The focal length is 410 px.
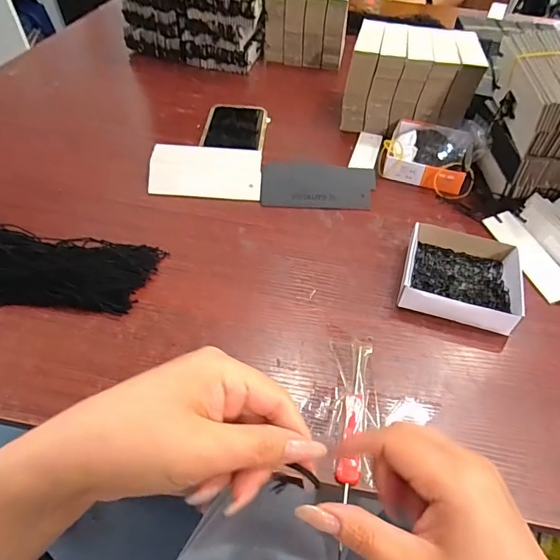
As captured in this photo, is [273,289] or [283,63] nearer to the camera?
[273,289]

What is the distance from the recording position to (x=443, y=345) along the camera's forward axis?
0.350m

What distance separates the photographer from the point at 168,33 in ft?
2.357

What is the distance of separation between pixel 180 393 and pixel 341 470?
0.512ft

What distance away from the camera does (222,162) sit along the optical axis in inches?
19.76

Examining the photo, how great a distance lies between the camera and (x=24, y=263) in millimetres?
387

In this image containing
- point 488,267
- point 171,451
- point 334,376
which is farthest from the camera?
point 488,267

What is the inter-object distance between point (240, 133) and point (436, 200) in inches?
17.05

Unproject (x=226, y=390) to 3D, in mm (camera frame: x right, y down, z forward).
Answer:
(-23, 49, 180)

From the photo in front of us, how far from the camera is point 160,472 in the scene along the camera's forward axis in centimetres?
15.6

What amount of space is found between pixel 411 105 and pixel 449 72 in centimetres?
5.8

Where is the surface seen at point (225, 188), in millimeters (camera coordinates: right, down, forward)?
(-63, -105, 491)

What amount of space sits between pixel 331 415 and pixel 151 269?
220mm

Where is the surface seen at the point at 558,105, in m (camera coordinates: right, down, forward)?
(0.267, -0.167, 0.393)

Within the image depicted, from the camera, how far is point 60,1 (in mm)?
1849

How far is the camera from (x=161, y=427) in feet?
0.525

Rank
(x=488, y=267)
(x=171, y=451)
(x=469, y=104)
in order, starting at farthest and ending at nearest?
(x=469, y=104) > (x=488, y=267) > (x=171, y=451)

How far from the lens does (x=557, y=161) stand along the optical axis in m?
0.442

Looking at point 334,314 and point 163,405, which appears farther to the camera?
point 334,314

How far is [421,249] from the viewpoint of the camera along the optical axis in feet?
1.395

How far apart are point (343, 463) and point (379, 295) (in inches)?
6.56

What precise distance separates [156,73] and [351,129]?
0.373 metres

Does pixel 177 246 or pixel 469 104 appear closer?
pixel 177 246
